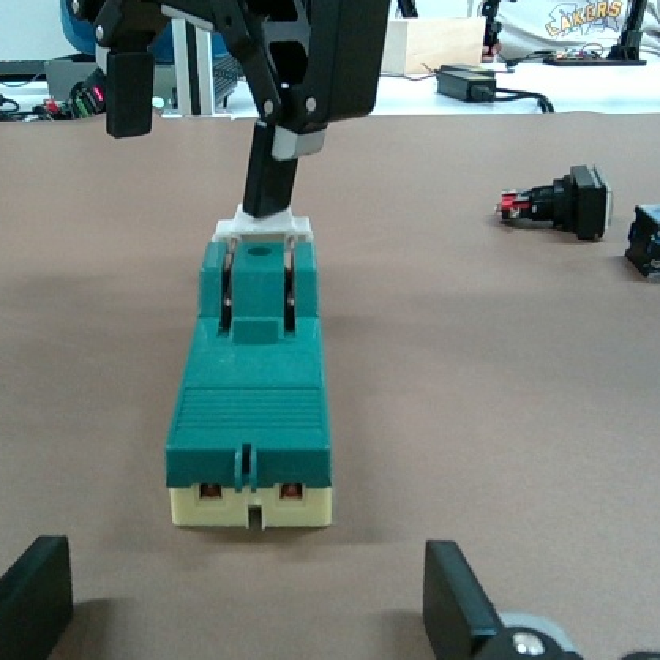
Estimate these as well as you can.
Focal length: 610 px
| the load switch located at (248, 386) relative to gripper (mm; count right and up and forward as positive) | 0, 49, 16 |
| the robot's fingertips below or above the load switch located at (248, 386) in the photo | below |
